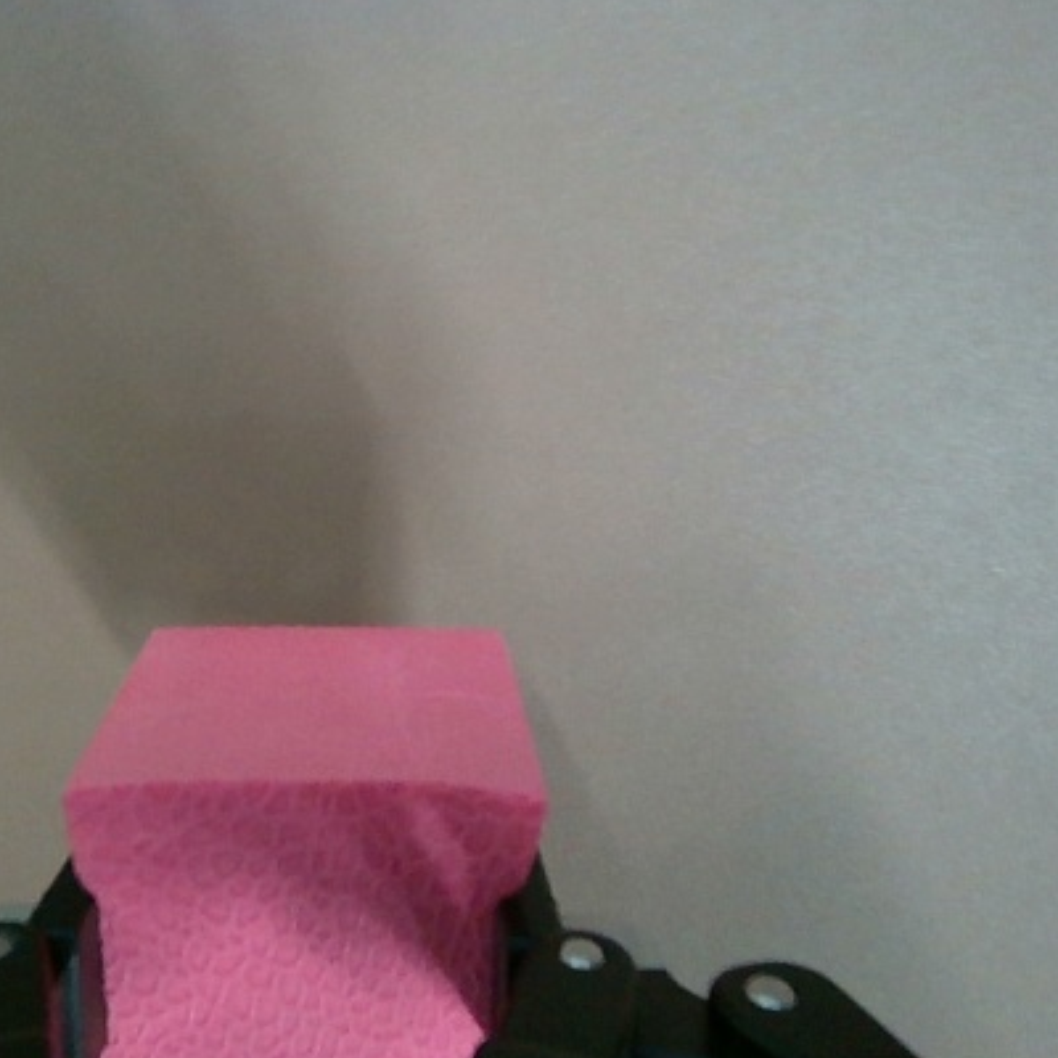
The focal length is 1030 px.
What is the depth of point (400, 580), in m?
0.234
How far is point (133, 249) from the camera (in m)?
0.220
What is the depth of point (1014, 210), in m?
0.189
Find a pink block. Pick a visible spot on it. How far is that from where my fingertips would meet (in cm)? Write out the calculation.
Where the fingertips would meet: at (314, 893), depth ≈ 16.4 cm
Pink block: at (308, 805), depth ≈ 12.7 cm
Ahead = object depth - fingertip depth = 12.7 - 16.4 = -3.7 cm
Right of the fingertips ≈ 0.2 cm
Down from the fingertips ≈ -2.5 cm
Total distance = √(ahead² + right² + down²) = √((-3.7)² + 0.2² + (-2.5)²) = 4.5 cm
